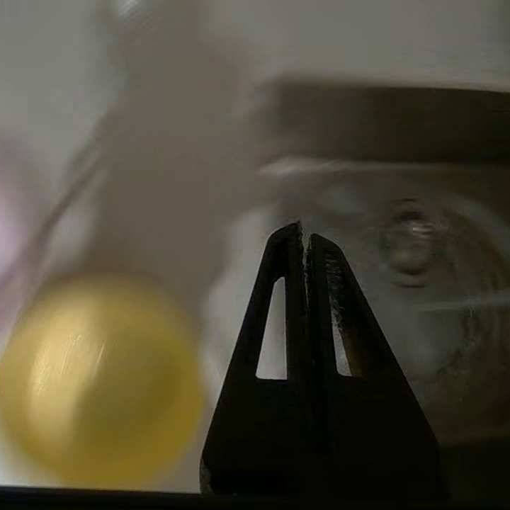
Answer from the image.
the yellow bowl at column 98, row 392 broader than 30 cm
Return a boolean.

False

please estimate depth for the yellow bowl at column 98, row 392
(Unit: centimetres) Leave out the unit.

31.7

